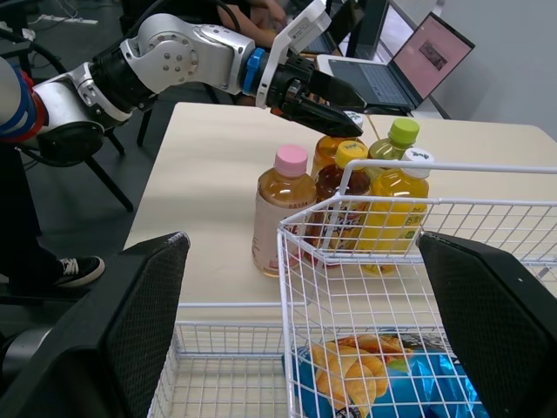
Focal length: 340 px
(1) Judging by depth only, is the surface at column 156, row 57 nearer to the viewer than the surface at column 161, row 212? (Y/N)
Solution: Y
(2) What depth does the camera see the surface at column 277, row 168 at in metres?
Solution: around 0.330m
(3) Camera distance of the surface at column 395, row 157 in metres?
Solution: around 0.388m
(4) For the surface at column 514, row 296 and the surface at column 341, row 87, whose distance to the camera is larger?
Solution: the surface at column 341, row 87
(5) Is the surface at column 350, row 182 more than 0.6m from where the picture was taken? (Y/N)
Solution: N
(6) How far is the surface at column 514, row 296 located from the surface at column 395, row 157 in metres?
Solution: around 0.345m
